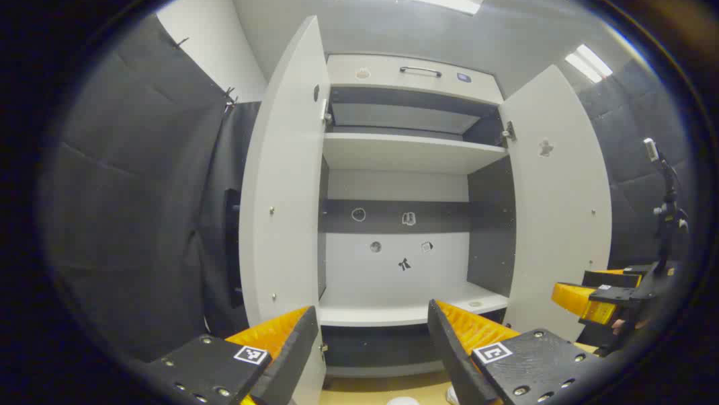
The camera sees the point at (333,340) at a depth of 20.7 inches.
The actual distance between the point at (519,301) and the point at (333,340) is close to 21.0 inches.
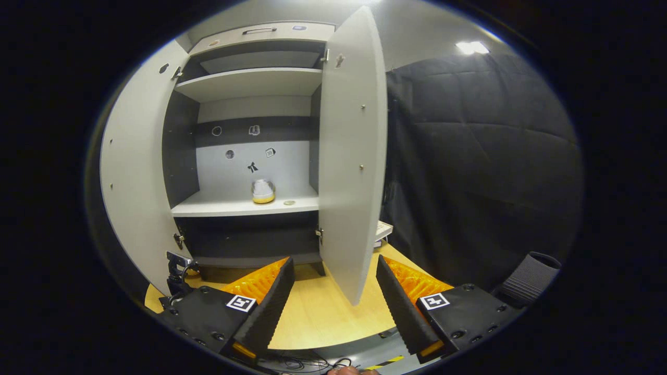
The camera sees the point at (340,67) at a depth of 9.8 inches.
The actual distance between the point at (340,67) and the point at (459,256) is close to 42.0 inches.
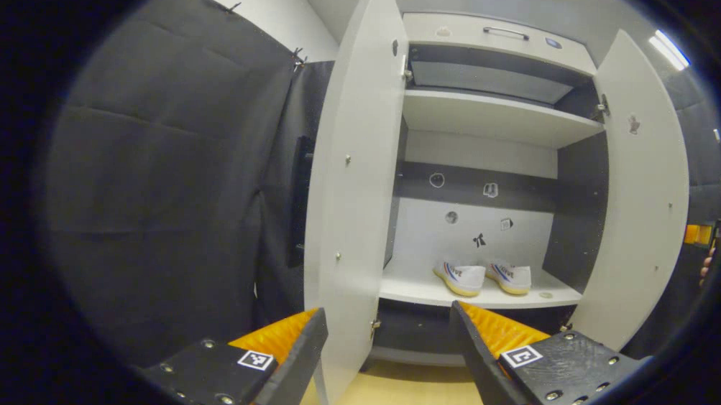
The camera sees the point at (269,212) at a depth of 41.9 inches.
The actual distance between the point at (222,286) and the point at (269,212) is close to 18.8 inches.
